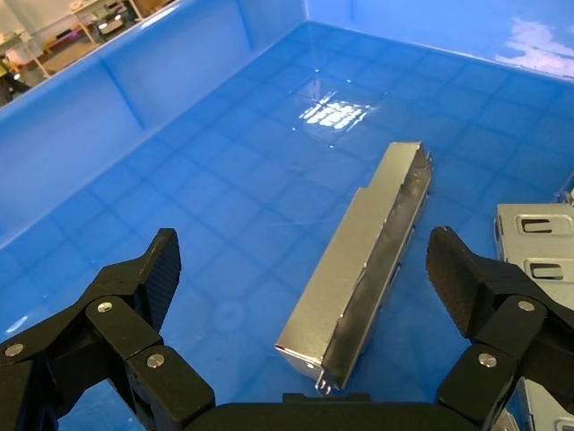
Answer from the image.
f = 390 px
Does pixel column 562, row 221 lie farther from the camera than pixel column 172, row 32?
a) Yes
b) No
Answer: b
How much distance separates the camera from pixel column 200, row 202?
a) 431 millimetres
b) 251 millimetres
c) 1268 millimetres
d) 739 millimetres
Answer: b
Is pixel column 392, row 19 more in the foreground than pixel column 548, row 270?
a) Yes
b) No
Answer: b
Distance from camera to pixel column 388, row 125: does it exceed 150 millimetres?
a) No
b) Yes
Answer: b
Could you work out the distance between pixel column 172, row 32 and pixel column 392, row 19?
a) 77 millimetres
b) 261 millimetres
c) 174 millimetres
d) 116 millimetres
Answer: c
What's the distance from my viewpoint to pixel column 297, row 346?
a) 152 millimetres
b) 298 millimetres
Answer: a
